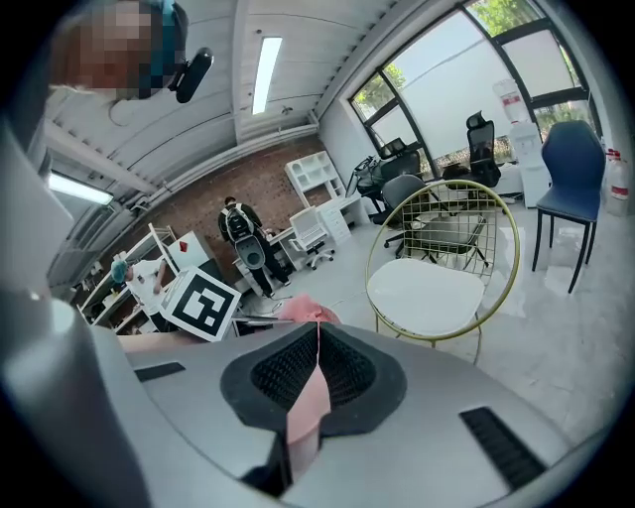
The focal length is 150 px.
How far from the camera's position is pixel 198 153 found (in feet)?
6.763

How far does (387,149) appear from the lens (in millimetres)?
1509

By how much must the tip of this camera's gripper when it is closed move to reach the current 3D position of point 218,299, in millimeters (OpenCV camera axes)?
(-103, 2, 35)

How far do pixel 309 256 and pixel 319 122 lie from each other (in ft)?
10.239

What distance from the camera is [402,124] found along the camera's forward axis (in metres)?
1.902

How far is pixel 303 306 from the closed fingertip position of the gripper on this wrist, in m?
0.166

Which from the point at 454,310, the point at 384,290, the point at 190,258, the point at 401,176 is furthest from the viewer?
the point at 190,258

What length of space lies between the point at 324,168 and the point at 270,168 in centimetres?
117.9

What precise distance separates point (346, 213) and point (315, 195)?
0.858 meters

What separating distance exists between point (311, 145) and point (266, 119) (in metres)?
1.210

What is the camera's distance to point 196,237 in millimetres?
1960

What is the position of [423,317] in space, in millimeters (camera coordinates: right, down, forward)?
(294, 197, 356)

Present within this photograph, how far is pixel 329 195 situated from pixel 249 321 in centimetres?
347.2

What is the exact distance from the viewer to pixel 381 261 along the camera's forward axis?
1.599 m

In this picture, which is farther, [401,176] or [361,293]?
[361,293]

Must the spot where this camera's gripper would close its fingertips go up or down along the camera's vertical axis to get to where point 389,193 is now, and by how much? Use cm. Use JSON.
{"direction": "up", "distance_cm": 39.3}

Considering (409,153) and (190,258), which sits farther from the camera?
(190,258)

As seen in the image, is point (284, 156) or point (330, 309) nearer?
point (330, 309)

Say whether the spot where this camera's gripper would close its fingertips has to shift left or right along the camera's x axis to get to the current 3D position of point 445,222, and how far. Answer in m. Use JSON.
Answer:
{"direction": "right", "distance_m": 0.837}

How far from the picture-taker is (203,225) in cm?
244.6

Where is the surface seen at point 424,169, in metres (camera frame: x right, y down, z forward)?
(1.760, -1.344, 2.059)

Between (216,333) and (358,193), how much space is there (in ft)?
10.696

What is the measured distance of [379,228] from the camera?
2.498m

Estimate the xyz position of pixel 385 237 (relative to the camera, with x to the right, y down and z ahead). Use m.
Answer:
(0.949, -0.162, 2.062)

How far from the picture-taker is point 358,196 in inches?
117.72

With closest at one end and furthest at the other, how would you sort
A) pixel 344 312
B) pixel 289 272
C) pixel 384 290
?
pixel 384 290
pixel 344 312
pixel 289 272

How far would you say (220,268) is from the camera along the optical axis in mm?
2593
